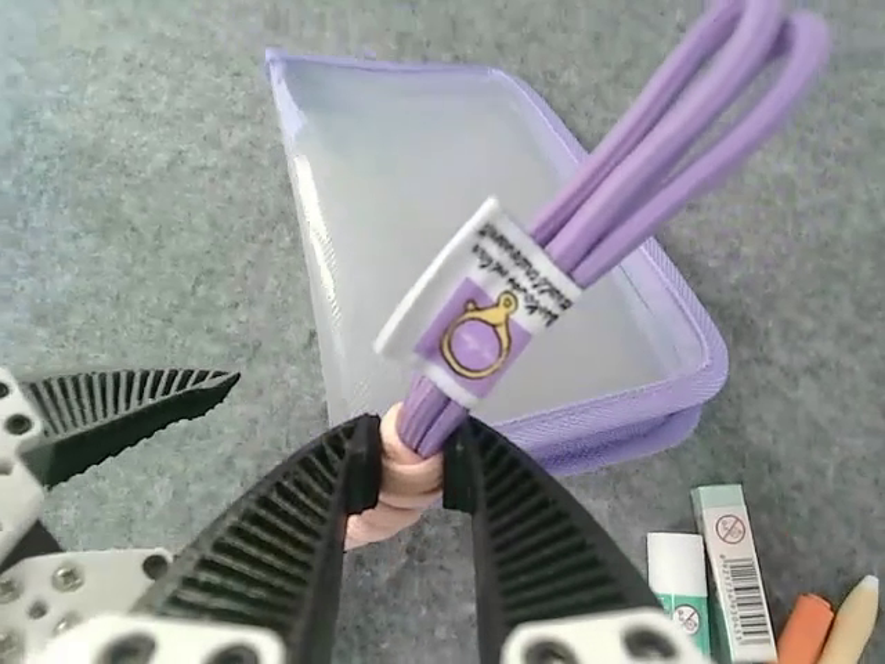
Whats the length of the paper tag @ column 492, row 291
A rough figure will do. Reply in plain English.
Answer: Judging from the image, the paper tag @ column 492, row 291 is about 28 mm long.
What would you say the width of the paper tag @ column 492, row 291 is? A rough figure will do. Reply in plain English.
Answer: The span of the paper tag @ column 492, row 291 from edge to edge is 20 mm.
How far does the camera sit from the paper tag @ column 492, row 291? A rough figure will do. Reply in plain English.
Answer: The paper tag @ column 492, row 291 lies at roughly 96 mm from the camera.
Work out how far the pouch is from the camera's viewpoint. A rough figure will do. Reply in plain English.
Answer: The pouch sits 311 mm from the camera.
